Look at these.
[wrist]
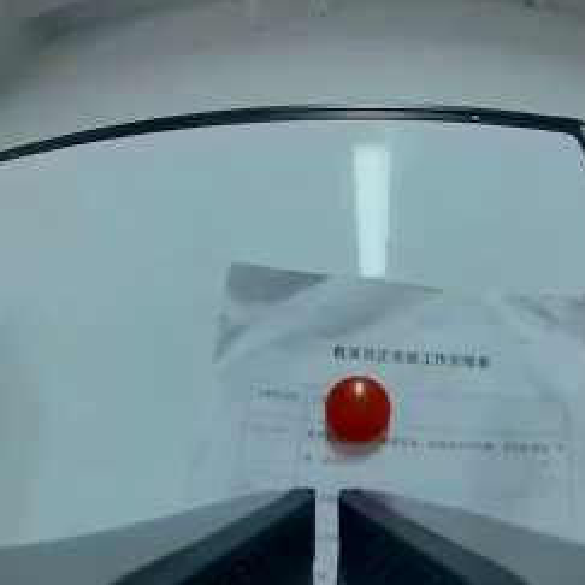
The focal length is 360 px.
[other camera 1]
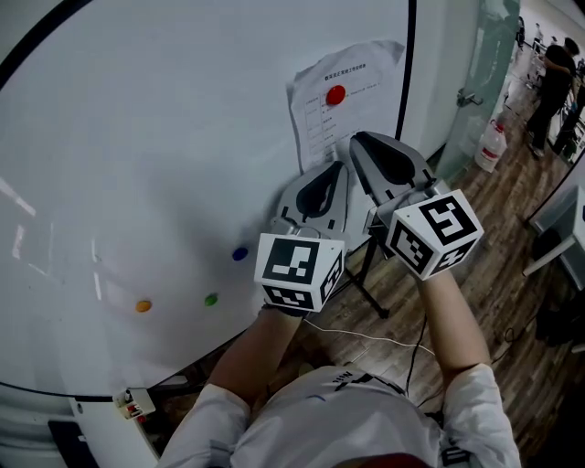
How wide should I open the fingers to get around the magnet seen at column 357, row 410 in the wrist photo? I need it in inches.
around 1.1 inches
